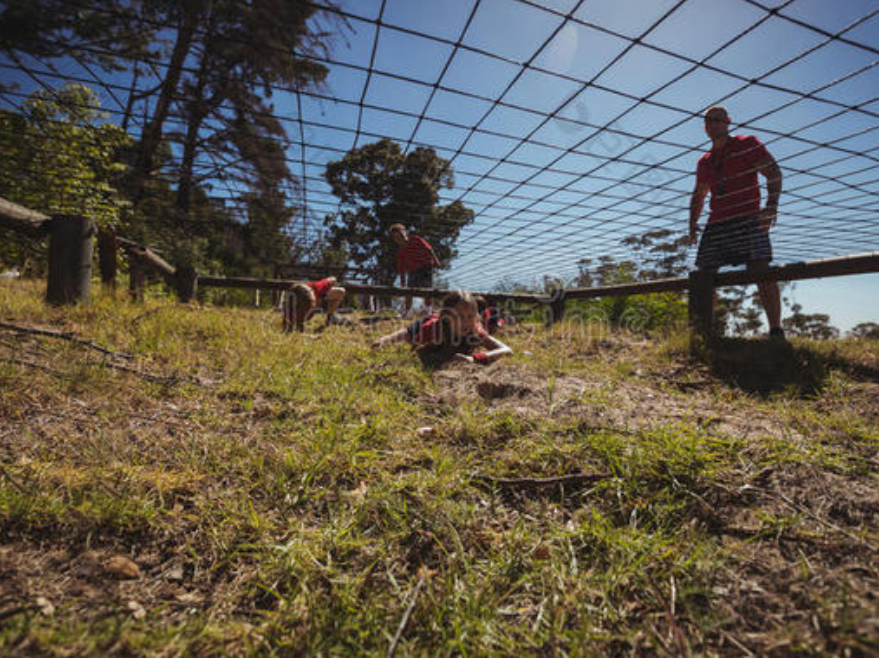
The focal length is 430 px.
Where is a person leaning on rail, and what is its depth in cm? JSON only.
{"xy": [737, 206], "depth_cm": 335.7}
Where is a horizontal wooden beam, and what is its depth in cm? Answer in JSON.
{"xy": [356, 290], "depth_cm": 503.7}
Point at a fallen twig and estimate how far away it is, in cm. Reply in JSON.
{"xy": [47, 333], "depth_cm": 222.5}
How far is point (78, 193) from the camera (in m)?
4.89
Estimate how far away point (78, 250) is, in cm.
297.0
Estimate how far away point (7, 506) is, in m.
1.34
